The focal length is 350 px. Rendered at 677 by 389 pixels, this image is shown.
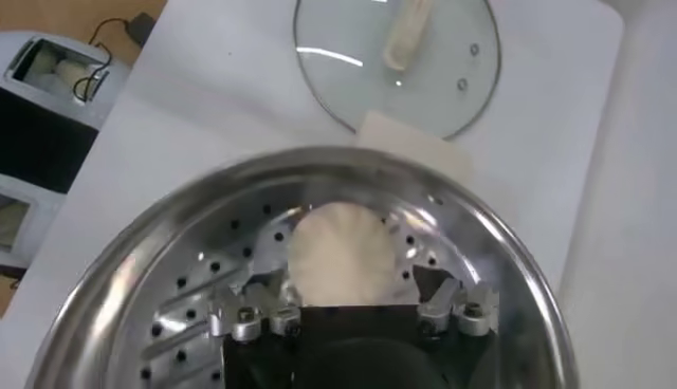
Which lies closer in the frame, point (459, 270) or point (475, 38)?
point (459, 270)

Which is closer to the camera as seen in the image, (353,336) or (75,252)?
(353,336)

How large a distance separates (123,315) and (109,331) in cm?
1.1

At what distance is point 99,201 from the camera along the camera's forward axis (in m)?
0.370

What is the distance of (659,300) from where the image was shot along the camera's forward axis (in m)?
0.451

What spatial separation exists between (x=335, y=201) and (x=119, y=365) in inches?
6.83

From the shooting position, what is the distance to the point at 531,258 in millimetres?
210

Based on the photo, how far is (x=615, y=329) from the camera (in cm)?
44.0

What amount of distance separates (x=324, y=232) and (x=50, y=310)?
32.3 centimetres

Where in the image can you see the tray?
(202,306)

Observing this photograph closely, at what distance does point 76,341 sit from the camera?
17.9 centimetres

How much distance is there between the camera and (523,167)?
468 millimetres

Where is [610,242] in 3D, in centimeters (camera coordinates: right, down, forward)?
(36.1, 5.6, 46.1)

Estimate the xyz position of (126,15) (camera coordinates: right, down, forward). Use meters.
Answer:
(-0.702, -0.606, 1.127)

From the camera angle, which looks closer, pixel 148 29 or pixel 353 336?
pixel 353 336

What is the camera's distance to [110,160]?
1.234 feet

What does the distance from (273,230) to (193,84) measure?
24.5 centimetres

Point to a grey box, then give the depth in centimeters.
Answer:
[48,102], 79.6 centimeters

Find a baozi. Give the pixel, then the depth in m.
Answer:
(337, 248), 0.227 m

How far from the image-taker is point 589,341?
43.5 cm
